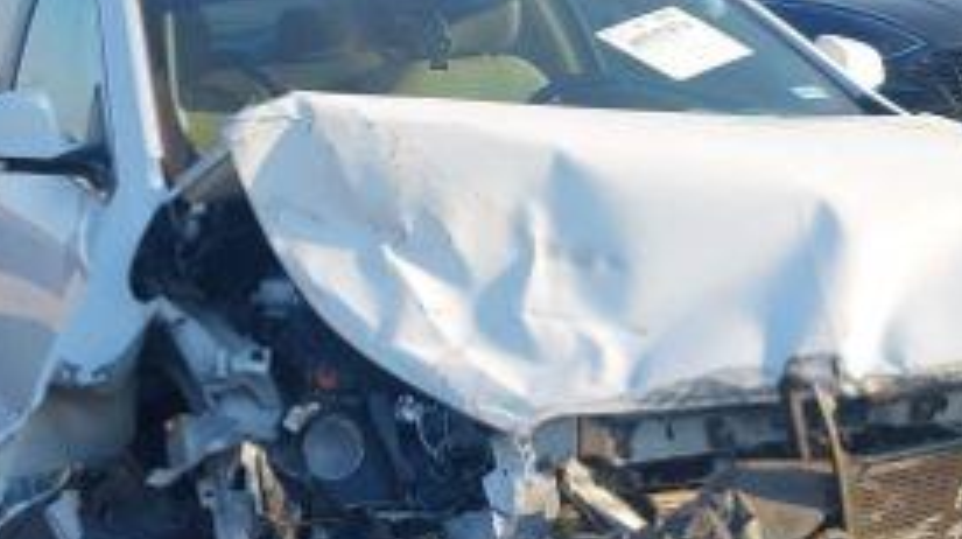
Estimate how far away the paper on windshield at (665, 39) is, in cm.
466.4
